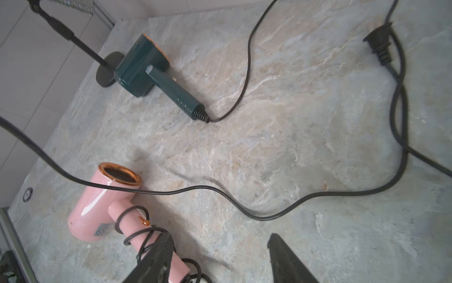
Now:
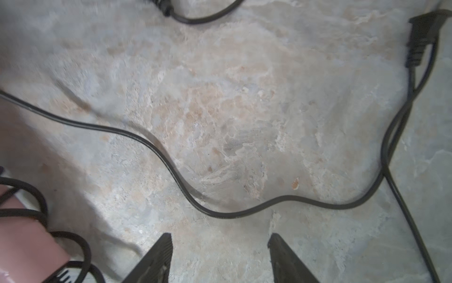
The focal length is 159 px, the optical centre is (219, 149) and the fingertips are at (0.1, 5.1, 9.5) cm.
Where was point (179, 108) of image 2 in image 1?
[227, 165]
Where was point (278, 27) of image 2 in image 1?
[269, 94]
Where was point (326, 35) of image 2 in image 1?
[304, 81]
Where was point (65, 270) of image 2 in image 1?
[191, 280]
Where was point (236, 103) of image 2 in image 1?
[259, 148]
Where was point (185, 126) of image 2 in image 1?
[233, 174]
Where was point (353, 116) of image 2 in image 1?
[353, 119]
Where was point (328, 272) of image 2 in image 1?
[398, 259]
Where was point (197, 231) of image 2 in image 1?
[261, 242]
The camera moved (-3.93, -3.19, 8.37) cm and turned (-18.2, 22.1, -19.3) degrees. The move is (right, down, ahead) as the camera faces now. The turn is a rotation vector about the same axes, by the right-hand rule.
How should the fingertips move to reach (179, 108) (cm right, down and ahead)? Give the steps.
Match in image 1: (227, 165)
Lens distortion: small
Without the rotation = (227, 165) rotated by (18.2, -22.1, 19.3) degrees = (167, 104)
Parallax in x = 167 - 179 = -12 px
Pixels from centre = 167 - 219 = -52 px
Depth = (focal length * move right - pixels from centre * move ahead) / parallax = (159 * (-3.93) - (-52) * 8.37) / (-12) = (-624.87 - (-435.24)) / (-12) = -189.63 / (-12) = 15.8 cm
Right of the camera ~ -3.9 cm
Down from the camera ~ -3.8 cm
From the fingertips = (right, down, depth) - fingertips = (-3.9, -3.8, 15.8) - (0.1, 5.1, 9.5) = (-4.0, -8.9, 6.3) cm
Between the fingers? no
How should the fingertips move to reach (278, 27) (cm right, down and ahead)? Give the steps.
Match in image 1: (269, 94)
Lens distortion: small
Without the rotation = (269, 94) rotated by (18.2, -22.1, 19.3) degrees = (235, 48)
Parallax in x = 235 - 278 = -43 px
Pixels from centre = 235 - 219 = 16 px
Depth = (focal length * move right - pixels from centre * move ahead) / parallax = (159 * (-3.93) - 16 * 8.37) / (-43) = (-624.87 - 133.92) / (-43) = -758.79 / (-43) = 17.6 cm
Right of the camera ~ 6.6 cm
Down from the camera ~ -12.7 cm
From the fingertips = (right, down, depth) - fingertips = (6.6, -12.7, 17.6) - (0.1, 5.1, 9.5) = (6.5, -17.8, 8.1) cm
Between the fingers? no
